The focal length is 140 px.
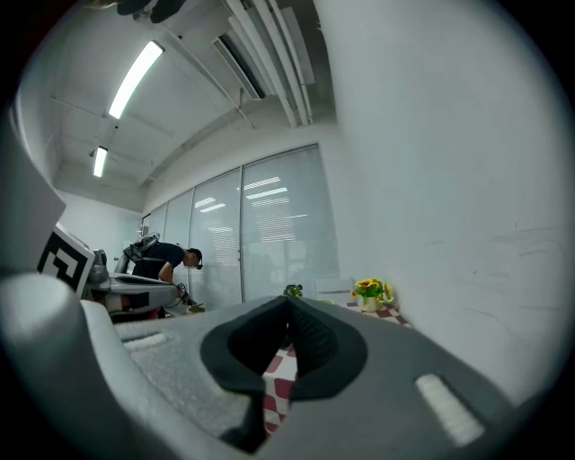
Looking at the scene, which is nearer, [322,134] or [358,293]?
[358,293]

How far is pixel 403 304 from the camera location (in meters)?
0.447

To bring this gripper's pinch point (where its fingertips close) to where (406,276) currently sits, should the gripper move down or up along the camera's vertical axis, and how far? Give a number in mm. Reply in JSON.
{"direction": "down", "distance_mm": 141}

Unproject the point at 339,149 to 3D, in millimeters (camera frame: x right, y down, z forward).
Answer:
(587, -929, 1375)

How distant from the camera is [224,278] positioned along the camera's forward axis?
63.29 inches

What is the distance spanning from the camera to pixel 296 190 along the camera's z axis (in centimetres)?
149.0

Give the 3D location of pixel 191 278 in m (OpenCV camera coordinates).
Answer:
(-1.524, 0.756, 1.829)

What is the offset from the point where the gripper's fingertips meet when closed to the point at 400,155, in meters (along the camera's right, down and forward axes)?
(0.439, -0.341, 0.290)

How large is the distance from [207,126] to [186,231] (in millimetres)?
2120

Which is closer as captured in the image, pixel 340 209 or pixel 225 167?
pixel 340 209

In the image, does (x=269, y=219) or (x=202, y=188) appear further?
(x=202, y=188)

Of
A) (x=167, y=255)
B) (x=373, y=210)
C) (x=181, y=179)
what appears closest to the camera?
(x=373, y=210)

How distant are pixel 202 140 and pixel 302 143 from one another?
2422 mm

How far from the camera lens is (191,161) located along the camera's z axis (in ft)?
7.803

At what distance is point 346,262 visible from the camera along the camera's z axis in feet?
3.840

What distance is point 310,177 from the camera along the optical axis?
146.0cm

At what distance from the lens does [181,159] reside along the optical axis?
259.9 centimetres

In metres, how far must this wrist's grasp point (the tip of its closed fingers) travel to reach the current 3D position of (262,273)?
1.448

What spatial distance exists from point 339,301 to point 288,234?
0.811m

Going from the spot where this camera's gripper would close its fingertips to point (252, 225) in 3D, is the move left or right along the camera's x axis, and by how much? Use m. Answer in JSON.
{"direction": "left", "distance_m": 0.415}

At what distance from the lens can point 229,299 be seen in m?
1.530

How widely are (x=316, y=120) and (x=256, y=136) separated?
929 millimetres

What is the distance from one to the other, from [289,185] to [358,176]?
0.749 metres

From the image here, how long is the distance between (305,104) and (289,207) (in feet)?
4.275

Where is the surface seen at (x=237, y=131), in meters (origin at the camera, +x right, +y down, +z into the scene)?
(-0.891, -1.749, 2.015)

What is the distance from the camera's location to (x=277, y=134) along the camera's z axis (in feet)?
5.610

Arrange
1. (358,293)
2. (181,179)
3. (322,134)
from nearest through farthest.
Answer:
1. (358,293)
2. (322,134)
3. (181,179)
